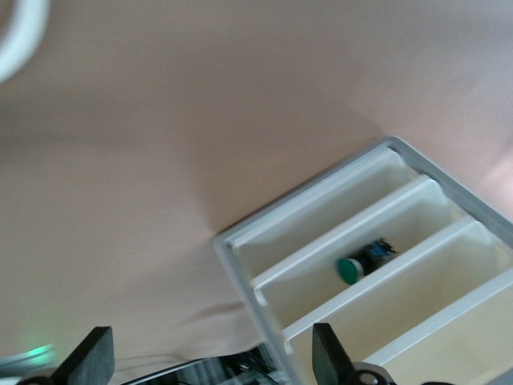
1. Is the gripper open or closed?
It looks open.
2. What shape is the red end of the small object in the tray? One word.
Round, but it's green.
3. Compute the distance from the fingertips to the spot at [354, 269]. (in centimetres)
approximately 32.7cm
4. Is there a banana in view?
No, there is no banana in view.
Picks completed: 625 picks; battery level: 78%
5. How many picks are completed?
625 picks have been completed.
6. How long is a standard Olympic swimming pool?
A standard Olympic swimming pool is 50 metres long.
